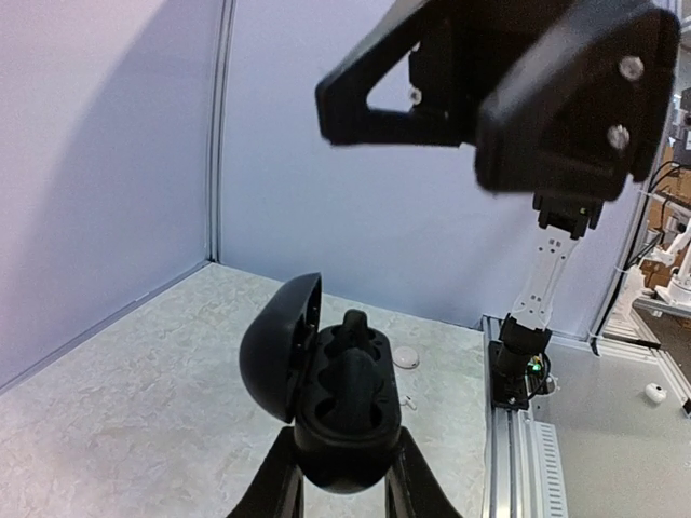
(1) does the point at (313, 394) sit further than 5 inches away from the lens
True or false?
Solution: False.
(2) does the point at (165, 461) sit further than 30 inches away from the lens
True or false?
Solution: False.
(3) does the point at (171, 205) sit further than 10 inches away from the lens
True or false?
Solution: True.
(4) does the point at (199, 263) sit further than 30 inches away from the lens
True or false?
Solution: True.
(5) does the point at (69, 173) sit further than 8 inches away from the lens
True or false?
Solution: True.
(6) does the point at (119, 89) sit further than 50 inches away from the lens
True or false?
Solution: False.
